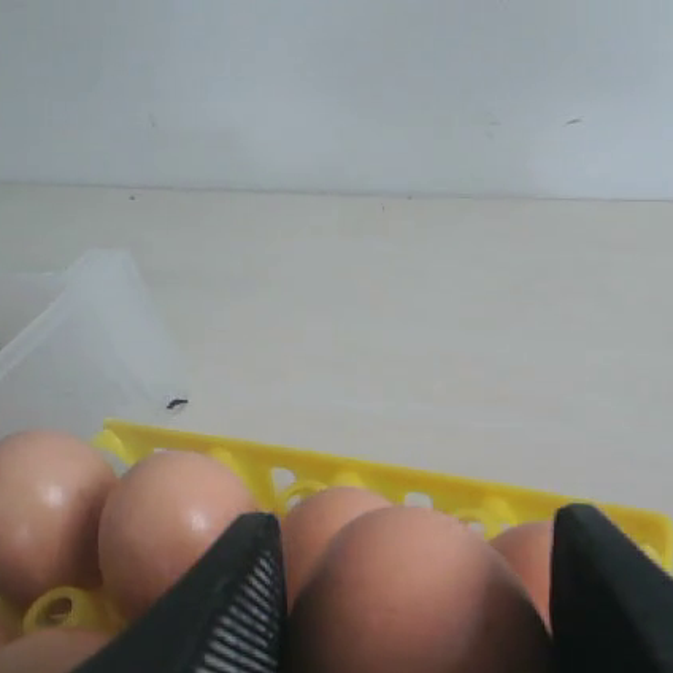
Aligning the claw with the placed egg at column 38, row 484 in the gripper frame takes 97 mm left and 32 mm down.
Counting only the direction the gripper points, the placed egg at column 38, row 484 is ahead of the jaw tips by 82 mm.
